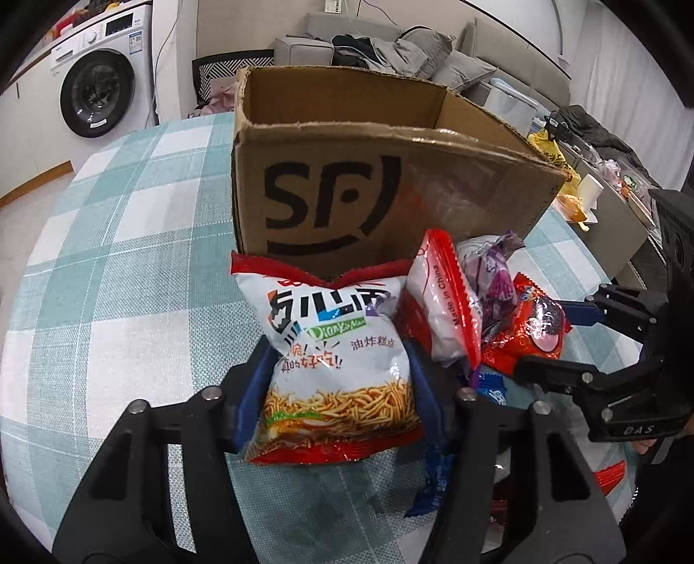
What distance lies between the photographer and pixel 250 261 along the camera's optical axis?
114 millimetres

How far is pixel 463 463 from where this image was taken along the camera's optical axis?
0.045 metres

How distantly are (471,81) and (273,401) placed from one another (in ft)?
7.299

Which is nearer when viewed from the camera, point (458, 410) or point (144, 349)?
point (458, 410)

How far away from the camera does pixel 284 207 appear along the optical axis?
11.7cm

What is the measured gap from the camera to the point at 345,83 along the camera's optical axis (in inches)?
8.77

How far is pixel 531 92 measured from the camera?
1.983 m

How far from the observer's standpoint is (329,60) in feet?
3.066

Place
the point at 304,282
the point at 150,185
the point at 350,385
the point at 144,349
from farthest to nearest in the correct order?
the point at 150,185 > the point at 144,349 > the point at 304,282 > the point at 350,385

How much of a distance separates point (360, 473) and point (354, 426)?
0.225 ft

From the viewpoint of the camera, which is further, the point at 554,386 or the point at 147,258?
the point at 147,258

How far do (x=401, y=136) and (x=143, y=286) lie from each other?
0.205m

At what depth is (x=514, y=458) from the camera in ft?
0.178

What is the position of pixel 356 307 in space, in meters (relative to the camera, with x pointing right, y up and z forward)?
(0.006, -0.014, 0.101)

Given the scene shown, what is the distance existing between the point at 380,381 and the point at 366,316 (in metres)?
0.025

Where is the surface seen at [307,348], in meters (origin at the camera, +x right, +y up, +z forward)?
(-0.011, -0.028, 0.091)

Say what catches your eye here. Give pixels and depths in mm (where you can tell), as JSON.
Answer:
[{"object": "red-edged white bag", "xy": [446, 313], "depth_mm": 104}, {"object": "washing machine", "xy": [95, 95]}, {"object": "checked tablecloth", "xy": [129, 260], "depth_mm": 180}, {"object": "open SF cardboard box", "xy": [390, 195], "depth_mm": 127}]

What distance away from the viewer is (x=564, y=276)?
258 mm
